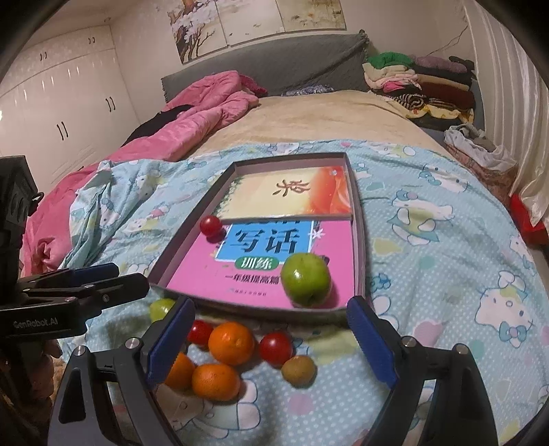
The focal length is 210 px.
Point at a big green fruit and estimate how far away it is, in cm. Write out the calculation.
Pixel: (305, 278)
Endpoints: (282, 284), (329, 275)
Size in pixels = √((329 - 282)² + (284 - 275)²) = 48 px
Real size ≈ 3.9 cm
Distance from the camera = focal length · real size / size in pixels = 210 · 3.9 / 48 = 17.1 cm
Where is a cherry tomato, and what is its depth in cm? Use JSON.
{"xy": [275, 345], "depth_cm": 15.7}
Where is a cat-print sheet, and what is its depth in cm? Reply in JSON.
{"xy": [124, 225], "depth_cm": 37.0}
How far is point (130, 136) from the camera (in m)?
1.16
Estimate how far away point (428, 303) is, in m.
0.15
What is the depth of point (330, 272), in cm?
20.2
